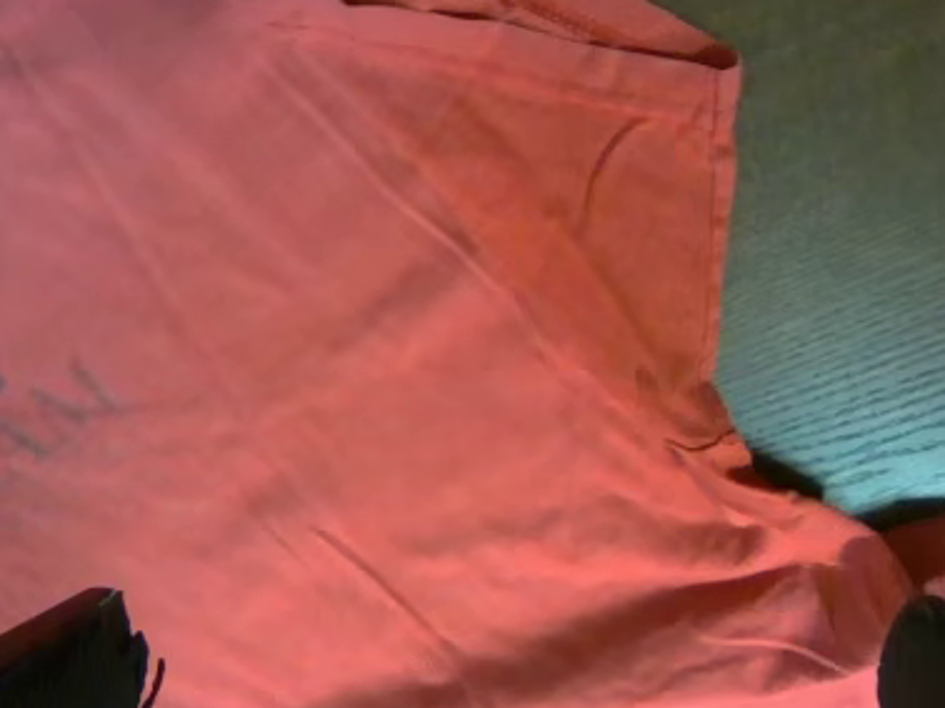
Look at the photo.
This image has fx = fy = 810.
forward TCP travel left to the T-shirt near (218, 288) = 19 cm
TCP lateral offset to the T-shirt = left by 10 cm
